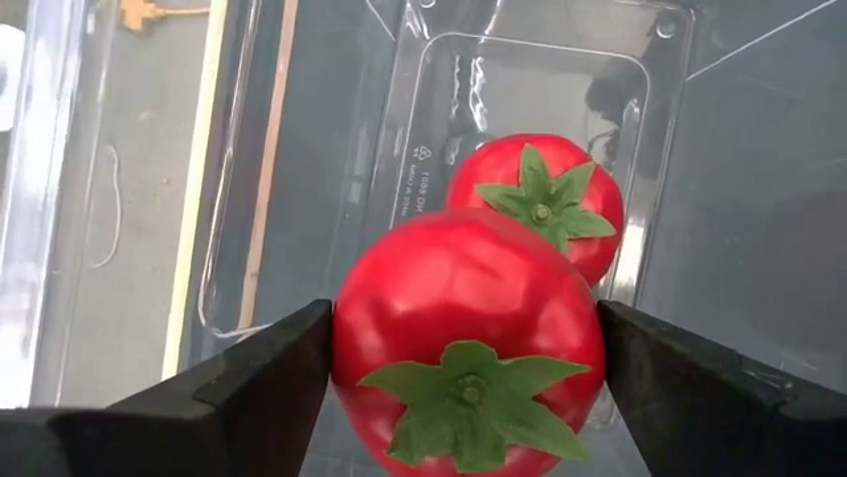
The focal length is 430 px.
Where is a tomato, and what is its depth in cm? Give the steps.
Position in the image: (463, 292)
Edge pixels: (334, 342), (602, 342)
Size in the image = 602 − 334 = 268 px
True size ≈ 5.9 cm
Distance from the camera = focal length × true size / size in the image = 430 × 5.9 / 268 = 9.5 cm
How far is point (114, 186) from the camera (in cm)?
23.5
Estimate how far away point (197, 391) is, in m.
0.061
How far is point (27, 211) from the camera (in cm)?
24.2
